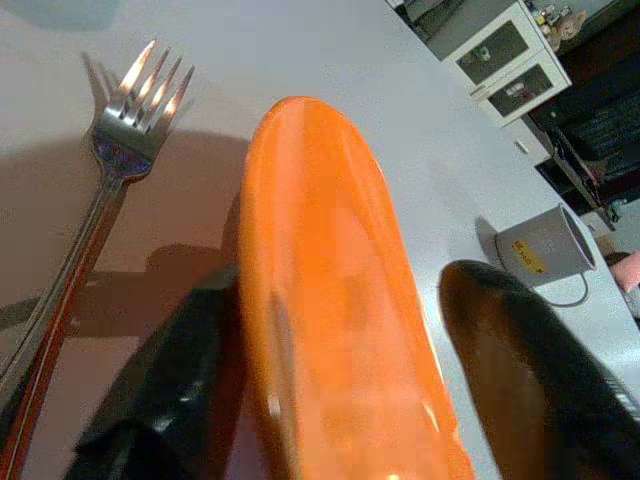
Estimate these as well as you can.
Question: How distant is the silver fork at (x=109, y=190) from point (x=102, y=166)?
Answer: 0.009 metres

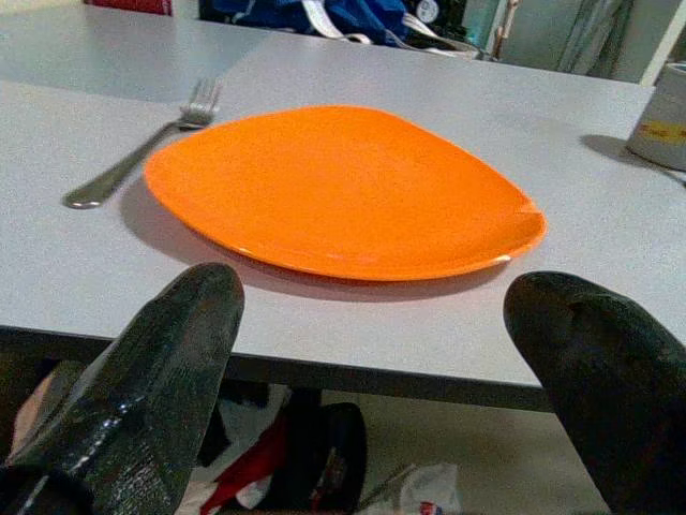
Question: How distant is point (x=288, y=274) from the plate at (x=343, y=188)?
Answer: 0.096 metres

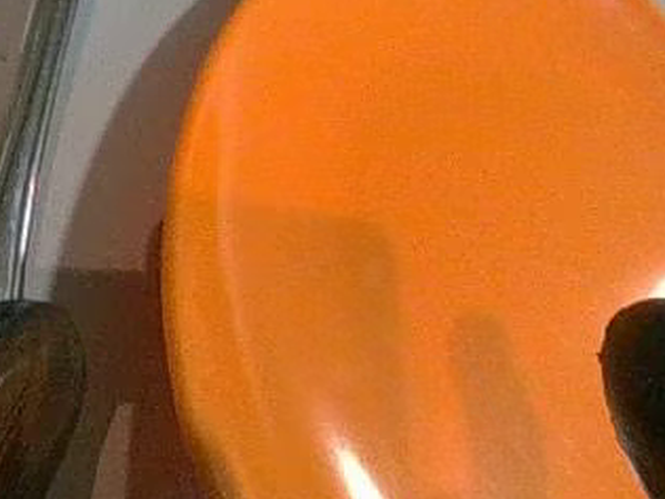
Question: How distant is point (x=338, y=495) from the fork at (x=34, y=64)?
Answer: 0.087 metres

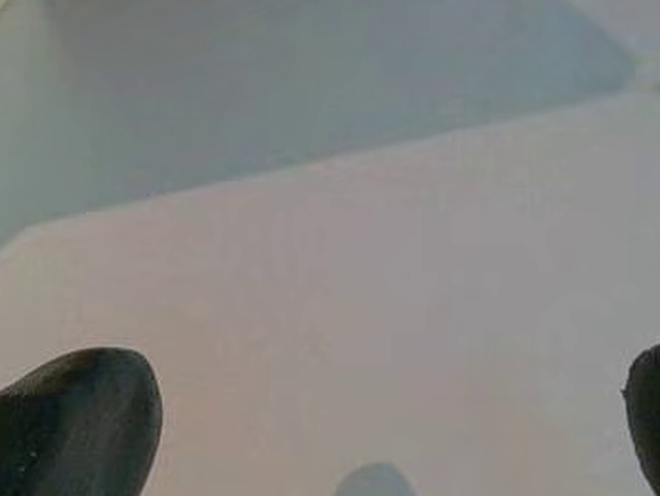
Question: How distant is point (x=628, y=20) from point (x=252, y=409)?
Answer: 0.238 metres

